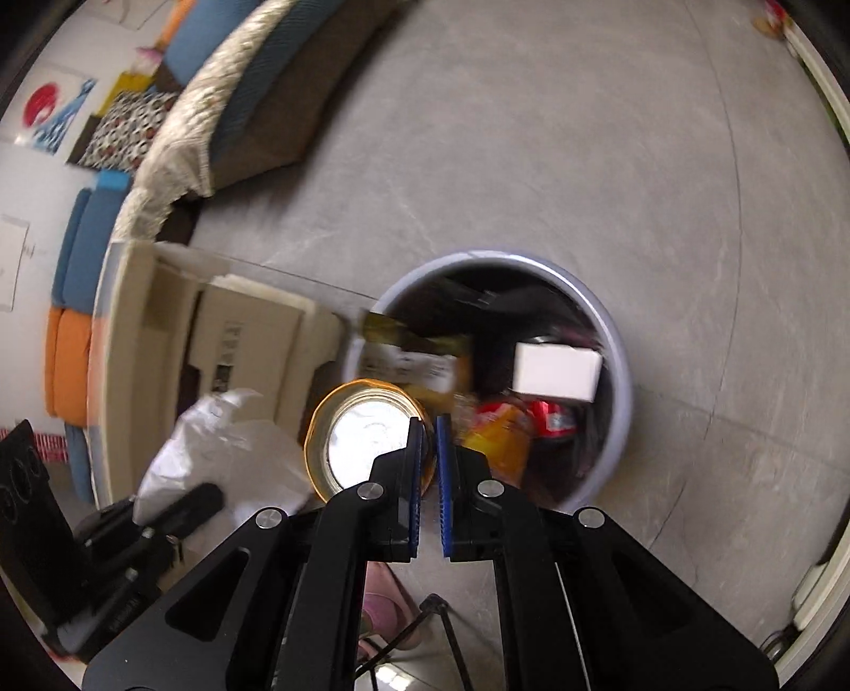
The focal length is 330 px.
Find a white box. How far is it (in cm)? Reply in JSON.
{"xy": [547, 370], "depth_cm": 24.4}
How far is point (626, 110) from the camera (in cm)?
42.2
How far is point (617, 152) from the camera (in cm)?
43.2
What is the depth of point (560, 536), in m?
0.060
